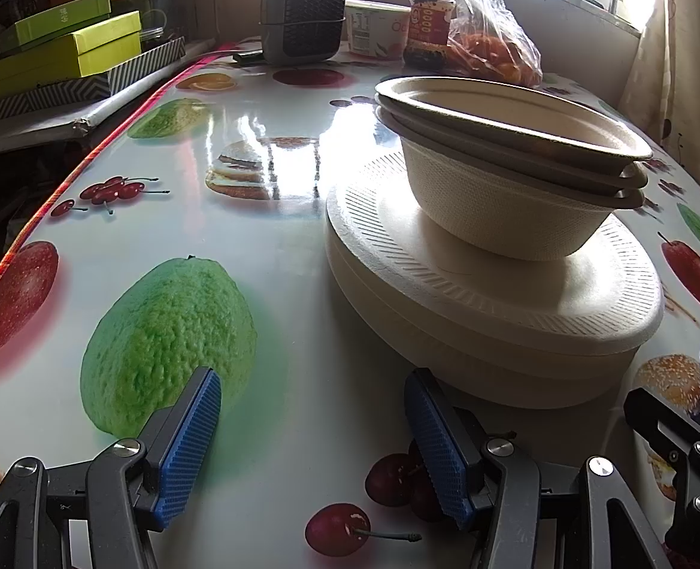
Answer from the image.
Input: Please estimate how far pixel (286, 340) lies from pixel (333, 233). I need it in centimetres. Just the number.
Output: 4.5
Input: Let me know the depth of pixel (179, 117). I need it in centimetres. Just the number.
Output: 27.7
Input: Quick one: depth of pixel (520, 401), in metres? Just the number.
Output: 0.112
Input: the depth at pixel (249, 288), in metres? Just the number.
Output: 0.154
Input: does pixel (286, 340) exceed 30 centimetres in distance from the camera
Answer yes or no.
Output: no
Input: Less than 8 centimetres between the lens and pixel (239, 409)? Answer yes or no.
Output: no
